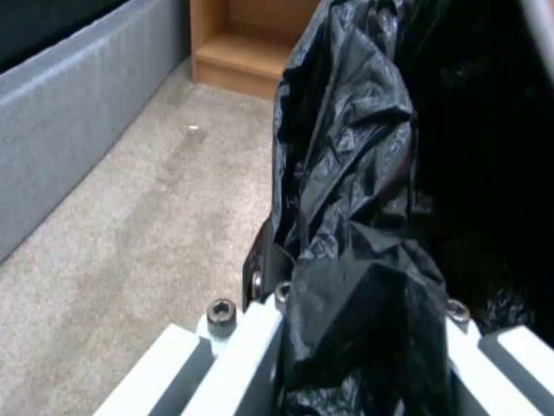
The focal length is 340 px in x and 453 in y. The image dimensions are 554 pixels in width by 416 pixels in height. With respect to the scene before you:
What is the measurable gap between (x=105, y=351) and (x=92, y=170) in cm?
32.7

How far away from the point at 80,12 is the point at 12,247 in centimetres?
33.7

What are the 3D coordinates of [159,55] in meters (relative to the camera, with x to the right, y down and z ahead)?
(-0.304, -0.296, 0.870)

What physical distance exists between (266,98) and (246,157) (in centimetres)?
23.8

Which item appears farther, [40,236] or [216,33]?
[216,33]

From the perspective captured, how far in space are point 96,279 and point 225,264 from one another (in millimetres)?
198

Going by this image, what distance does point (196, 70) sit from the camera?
963 millimetres

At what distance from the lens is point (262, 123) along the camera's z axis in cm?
87.4

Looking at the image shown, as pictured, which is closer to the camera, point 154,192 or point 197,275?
point 197,275

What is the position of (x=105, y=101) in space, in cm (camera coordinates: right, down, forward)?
(-34.6, -16.1, 68.0)

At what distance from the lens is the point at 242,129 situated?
2.774 ft

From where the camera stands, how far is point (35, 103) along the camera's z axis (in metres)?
0.519

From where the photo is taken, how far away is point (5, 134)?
478mm

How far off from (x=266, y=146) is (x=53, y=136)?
0.423m

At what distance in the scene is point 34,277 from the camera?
0.503 m

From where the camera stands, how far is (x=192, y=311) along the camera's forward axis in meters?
0.503

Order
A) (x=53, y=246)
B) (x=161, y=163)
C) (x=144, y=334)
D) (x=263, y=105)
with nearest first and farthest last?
(x=144, y=334) → (x=53, y=246) → (x=161, y=163) → (x=263, y=105)

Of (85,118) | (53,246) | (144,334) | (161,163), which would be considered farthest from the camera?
(161,163)

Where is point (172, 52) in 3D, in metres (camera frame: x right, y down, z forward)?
(-0.293, -0.329, 0.950)

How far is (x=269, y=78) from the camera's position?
0.930 meters

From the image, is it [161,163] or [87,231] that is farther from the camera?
[161,163]

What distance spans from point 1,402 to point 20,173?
0.823ft

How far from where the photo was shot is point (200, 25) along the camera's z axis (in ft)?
3.071
